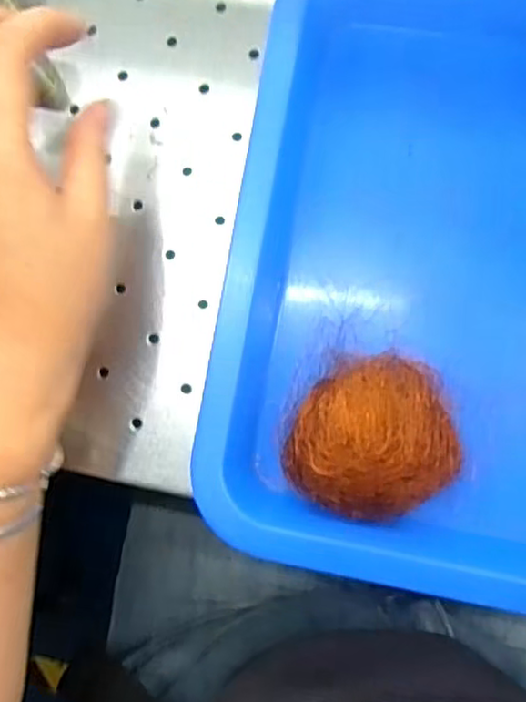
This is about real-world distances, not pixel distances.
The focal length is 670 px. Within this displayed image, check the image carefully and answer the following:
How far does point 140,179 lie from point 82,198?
7.6 cm

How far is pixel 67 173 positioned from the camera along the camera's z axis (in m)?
0.250

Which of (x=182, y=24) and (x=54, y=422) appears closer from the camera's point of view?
(x=54, y=422)

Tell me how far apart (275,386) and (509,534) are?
128mm

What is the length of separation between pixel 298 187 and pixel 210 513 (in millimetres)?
146

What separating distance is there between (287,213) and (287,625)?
0.814 ft

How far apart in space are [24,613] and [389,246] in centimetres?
23.0

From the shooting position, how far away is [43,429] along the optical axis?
0.795ft

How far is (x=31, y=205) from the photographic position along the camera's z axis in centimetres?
22.2

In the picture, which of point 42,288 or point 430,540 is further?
point 430,540

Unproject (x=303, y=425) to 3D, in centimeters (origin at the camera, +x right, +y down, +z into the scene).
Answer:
(1.6, 3.0, 26.7)

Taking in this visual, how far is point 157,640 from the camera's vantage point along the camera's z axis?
43.5 centimetres

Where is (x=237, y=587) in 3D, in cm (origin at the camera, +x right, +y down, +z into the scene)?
(-1.7, 15.9, 44.9)

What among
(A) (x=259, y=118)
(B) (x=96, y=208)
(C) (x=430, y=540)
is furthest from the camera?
(C) (x=430, y=540)

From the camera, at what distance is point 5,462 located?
23.6 centimetres

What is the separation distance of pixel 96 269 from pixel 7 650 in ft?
0.517

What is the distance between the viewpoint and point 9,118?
0.218 metres

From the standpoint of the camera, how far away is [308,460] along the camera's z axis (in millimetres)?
263

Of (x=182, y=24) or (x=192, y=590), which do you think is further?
(x=192, y=590)

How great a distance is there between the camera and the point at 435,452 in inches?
10.40

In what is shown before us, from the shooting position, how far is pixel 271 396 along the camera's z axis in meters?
0.302

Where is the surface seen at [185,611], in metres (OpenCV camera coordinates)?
(-0.051, 0.172, 0.438)

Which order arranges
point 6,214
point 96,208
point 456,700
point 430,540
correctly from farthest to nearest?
1. point 456,700
2. point 430,540
3. point 96,208
4. point 6,214
